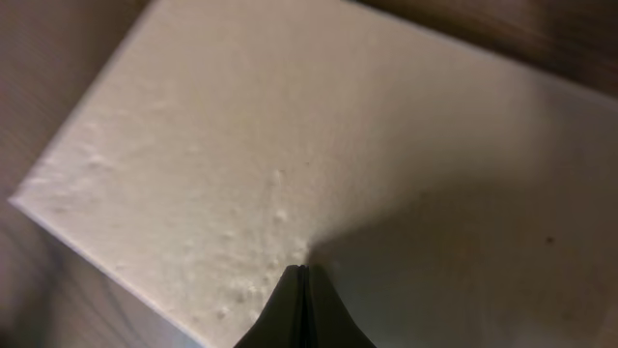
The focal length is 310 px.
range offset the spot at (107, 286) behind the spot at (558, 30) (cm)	8.6
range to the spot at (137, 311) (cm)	26.6
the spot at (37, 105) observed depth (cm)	30.2
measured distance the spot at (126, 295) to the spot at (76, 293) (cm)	5.7
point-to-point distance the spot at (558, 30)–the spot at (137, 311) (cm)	37.0
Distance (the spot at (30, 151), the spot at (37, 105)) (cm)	4.5
